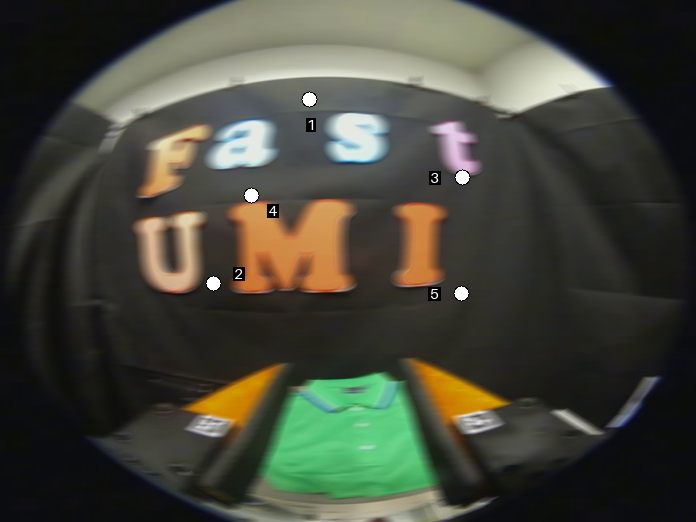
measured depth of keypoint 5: 78 cm.
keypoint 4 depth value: 67 cm.
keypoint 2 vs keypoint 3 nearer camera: Keypoint 2.
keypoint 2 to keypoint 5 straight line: 87 cm.
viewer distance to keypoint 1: 68 cm.
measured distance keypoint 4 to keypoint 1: 50 cm.
